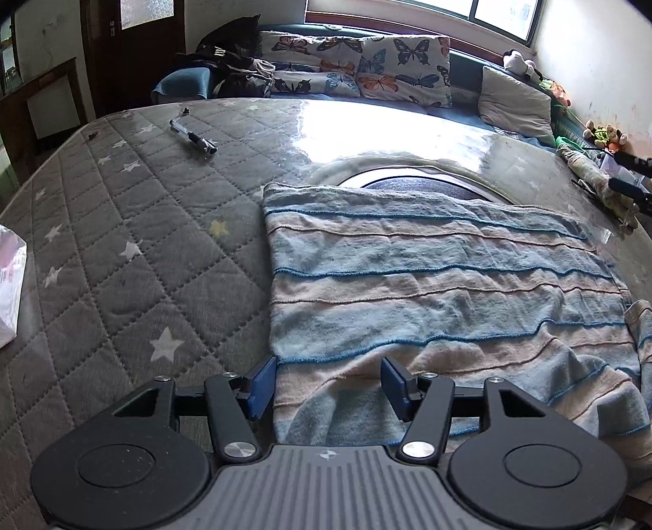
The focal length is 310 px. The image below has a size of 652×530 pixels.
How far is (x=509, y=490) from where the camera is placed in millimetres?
39

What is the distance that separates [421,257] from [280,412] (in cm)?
15.9

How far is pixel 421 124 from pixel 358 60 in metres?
1.398

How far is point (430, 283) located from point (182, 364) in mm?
179

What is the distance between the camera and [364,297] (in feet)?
0.660

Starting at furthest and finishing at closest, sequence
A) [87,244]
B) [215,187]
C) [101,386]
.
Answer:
[215,187] > [87,244] > [101,386]

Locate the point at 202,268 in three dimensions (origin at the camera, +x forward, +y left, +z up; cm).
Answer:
(21.1, 9.0, -0.1)

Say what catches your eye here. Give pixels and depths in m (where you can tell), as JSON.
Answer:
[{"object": "white plastic bag", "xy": [10, 287]}, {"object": "blue bench seat", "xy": [183, 80], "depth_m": 1.029}, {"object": "striped blue-and-cream garment", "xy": [442, 294], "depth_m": 0.213}, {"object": "round dark emblem", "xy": [413, 185], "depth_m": 0.314}, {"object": "plain grey cushion", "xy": [514, 101], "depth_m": 1.546}]

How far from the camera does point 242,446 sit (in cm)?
6.0

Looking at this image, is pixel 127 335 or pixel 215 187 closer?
pixel 127 335

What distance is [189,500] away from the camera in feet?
0.135

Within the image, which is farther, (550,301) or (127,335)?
(550,301)

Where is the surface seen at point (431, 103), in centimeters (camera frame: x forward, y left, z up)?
(156.6, -62.1, 97.5)

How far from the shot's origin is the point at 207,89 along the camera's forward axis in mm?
1130

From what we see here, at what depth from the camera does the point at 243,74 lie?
1.189m

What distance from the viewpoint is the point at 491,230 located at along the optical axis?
27.5 centimetres

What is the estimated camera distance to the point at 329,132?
37.9 cm

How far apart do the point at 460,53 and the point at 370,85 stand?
77.3 centimetres
